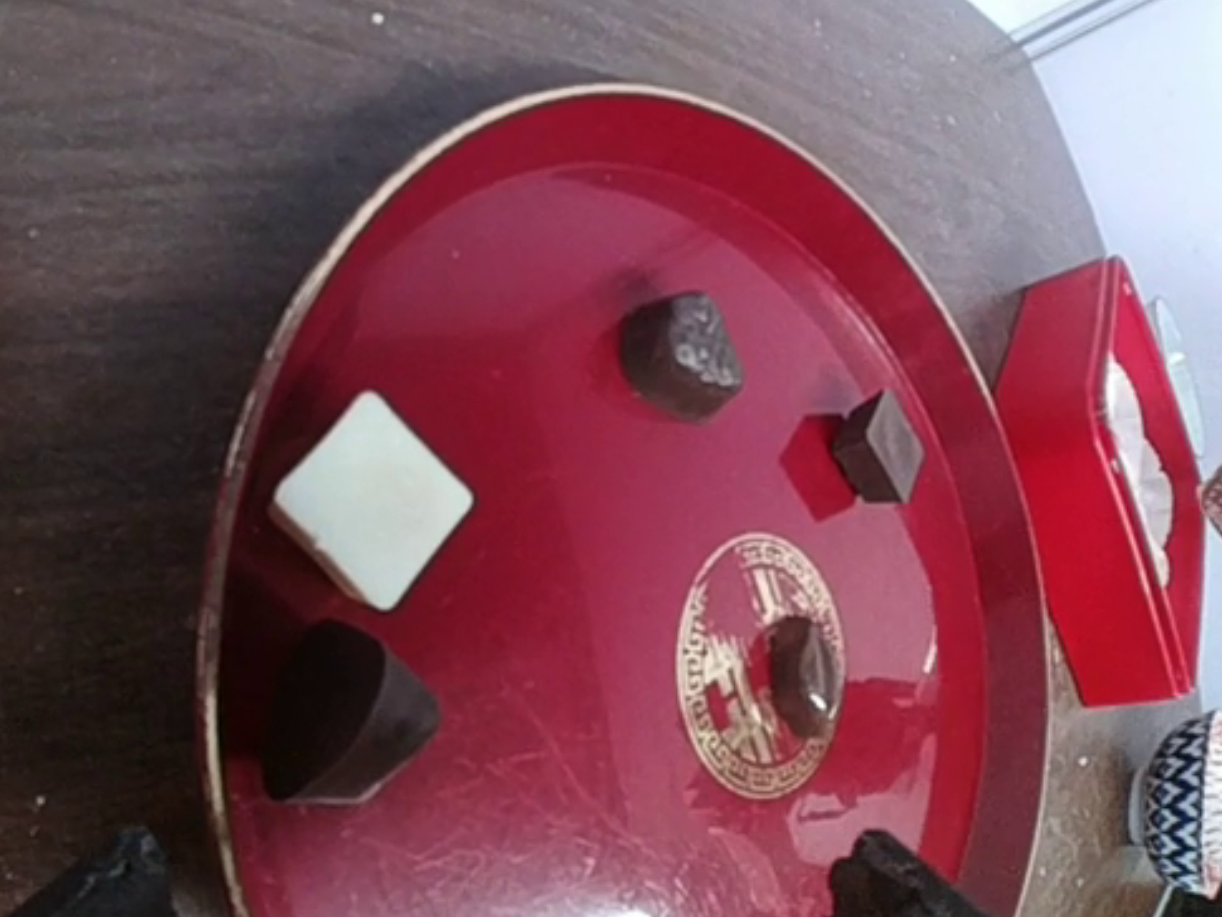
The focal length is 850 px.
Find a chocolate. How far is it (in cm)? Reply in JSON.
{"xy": [679, 358], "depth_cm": 19.3}
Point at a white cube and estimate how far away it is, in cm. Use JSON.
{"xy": [369, 505], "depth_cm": 13.8}
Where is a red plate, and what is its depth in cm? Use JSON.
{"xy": [593, 852], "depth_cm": 16.8}
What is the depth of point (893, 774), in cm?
23.6
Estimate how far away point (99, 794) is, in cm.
12.0
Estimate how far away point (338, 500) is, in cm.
13.6
